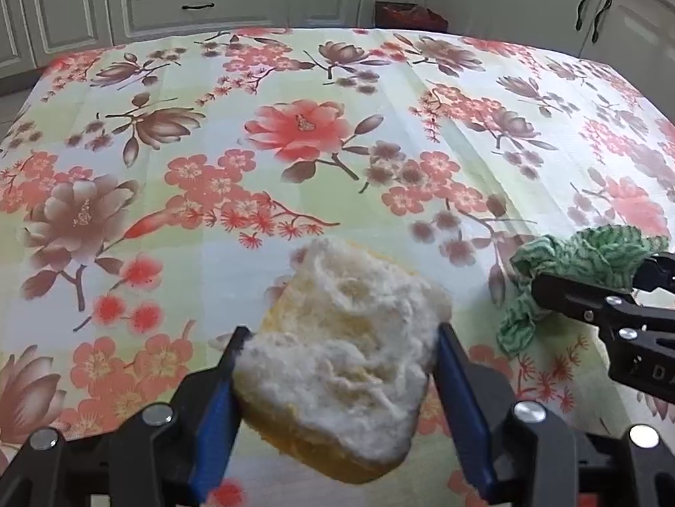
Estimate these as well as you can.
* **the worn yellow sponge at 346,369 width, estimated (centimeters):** 4.9
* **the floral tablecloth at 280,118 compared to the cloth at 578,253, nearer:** cloth
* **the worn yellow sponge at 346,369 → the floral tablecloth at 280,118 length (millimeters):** 232
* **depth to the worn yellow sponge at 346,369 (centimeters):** 10.0
